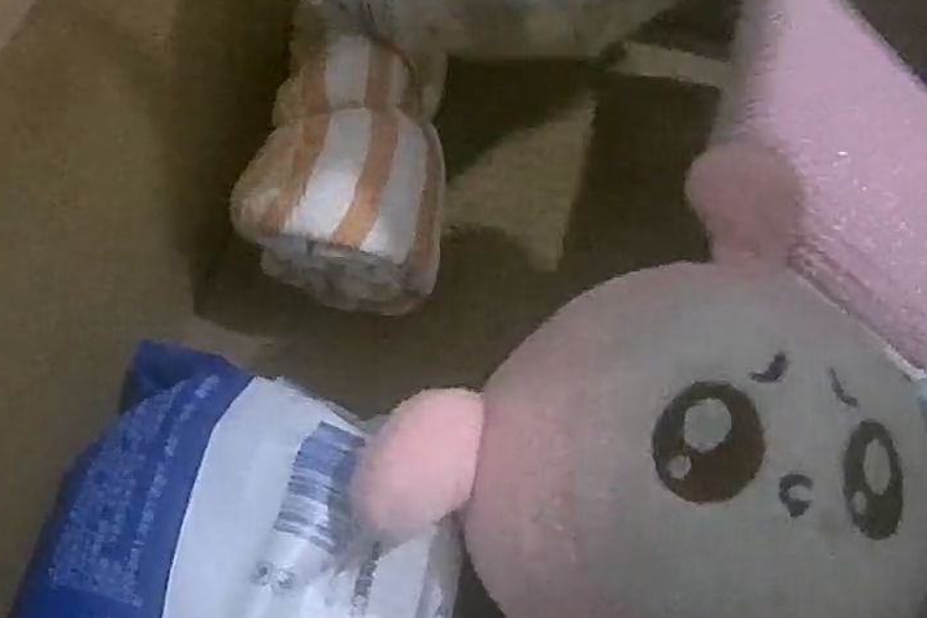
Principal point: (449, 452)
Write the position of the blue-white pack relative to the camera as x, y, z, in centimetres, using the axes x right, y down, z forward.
-4.6, 2.0, 16.8
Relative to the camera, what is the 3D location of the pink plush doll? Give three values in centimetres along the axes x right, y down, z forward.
4.0, 1.0, 15.4
